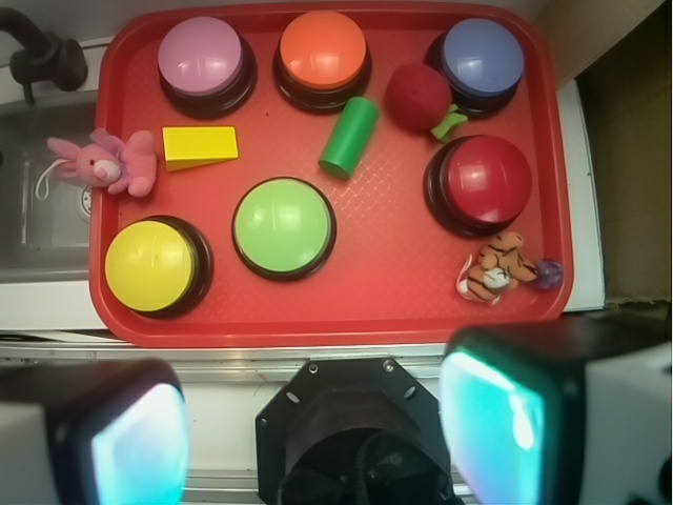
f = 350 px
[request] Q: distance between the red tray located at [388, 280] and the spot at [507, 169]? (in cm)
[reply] 13.0 centimeters
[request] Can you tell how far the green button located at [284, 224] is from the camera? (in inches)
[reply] 10.4 inches
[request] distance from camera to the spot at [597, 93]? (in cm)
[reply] 31.5 centimeters
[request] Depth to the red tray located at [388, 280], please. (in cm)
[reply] 29.7 centimeters
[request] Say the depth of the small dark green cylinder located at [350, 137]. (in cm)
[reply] 27.7 centimeters
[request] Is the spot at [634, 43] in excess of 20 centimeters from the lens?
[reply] Yes
